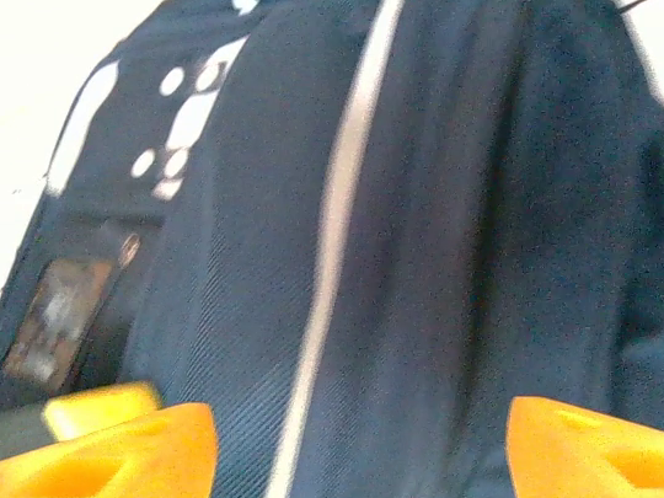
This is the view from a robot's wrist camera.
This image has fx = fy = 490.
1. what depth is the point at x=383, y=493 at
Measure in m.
About 0.152 meters from the camera.
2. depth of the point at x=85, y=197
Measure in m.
Roughly 0.333 meters.
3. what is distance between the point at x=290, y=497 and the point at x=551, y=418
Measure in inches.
Roughly 4.2 inches.
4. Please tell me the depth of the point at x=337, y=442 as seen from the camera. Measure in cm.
The depth is 15.4 centimeters.
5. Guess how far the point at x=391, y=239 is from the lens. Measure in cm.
16.8 centimeters or so.
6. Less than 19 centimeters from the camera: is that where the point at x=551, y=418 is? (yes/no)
yes
